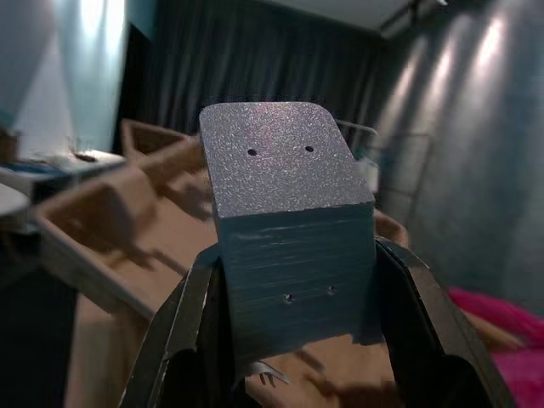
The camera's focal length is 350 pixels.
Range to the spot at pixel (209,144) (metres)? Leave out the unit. 0.097
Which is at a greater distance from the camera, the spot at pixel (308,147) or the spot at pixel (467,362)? spot at pixel (308,147)
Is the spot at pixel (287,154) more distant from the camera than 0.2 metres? no
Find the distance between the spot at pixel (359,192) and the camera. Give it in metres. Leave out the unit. 0.090
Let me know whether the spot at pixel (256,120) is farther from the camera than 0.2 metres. no
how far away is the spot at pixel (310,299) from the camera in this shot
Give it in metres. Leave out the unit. 0.090
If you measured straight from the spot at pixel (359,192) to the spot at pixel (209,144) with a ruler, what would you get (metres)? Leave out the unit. 0.043
